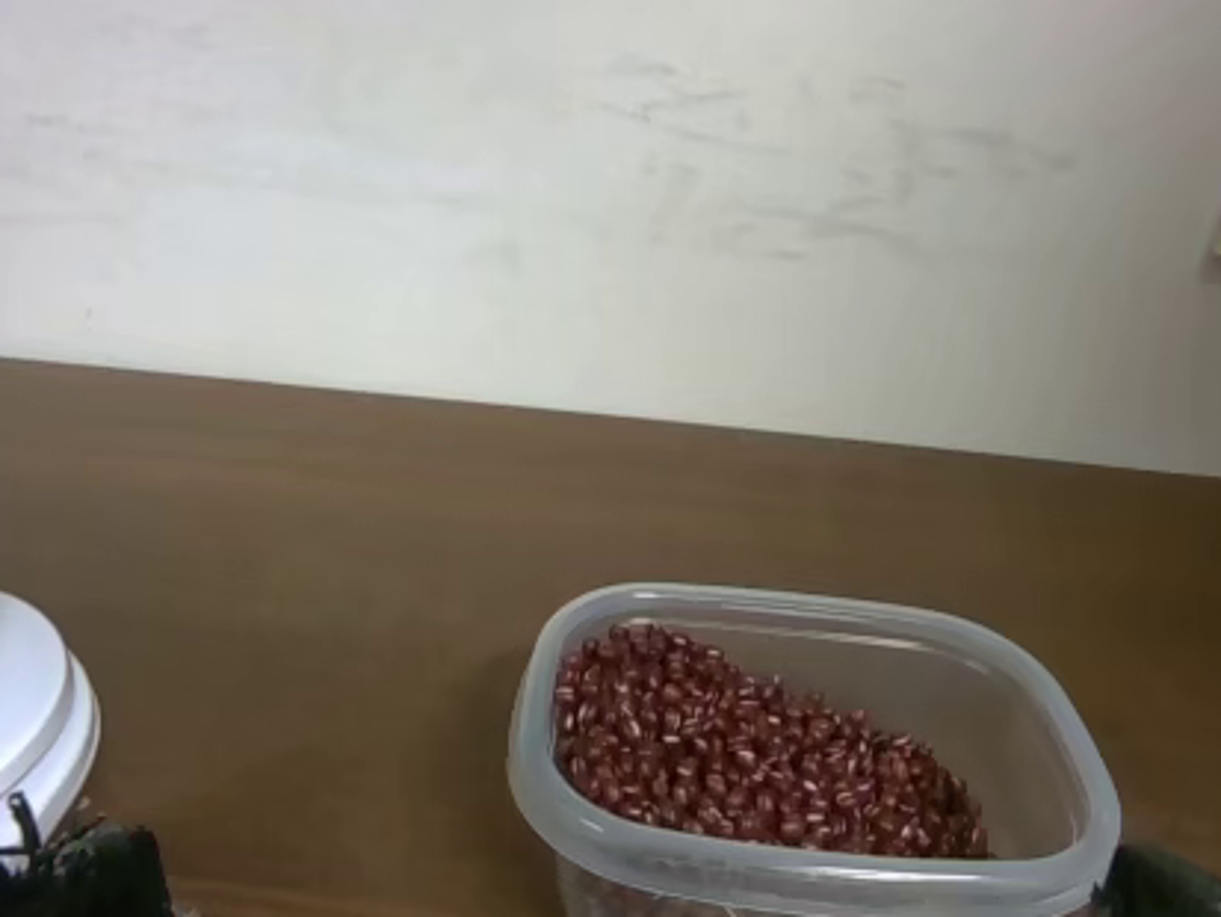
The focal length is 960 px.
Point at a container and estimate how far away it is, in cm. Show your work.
Pixel: (699, 912)
Edge pixels: (510, 770), (1119, 825)
Span in pixels = sqrt((1119 - 510)^2 + (825 - 770)^2) = 611 px
True span: about 15.5 cm
Distance = focal length * true span / span in pixels = 960 * 15.5 / 611 = 24.4 cm
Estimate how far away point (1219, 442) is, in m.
0.630
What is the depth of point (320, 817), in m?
0.312
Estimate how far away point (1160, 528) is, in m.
0.562
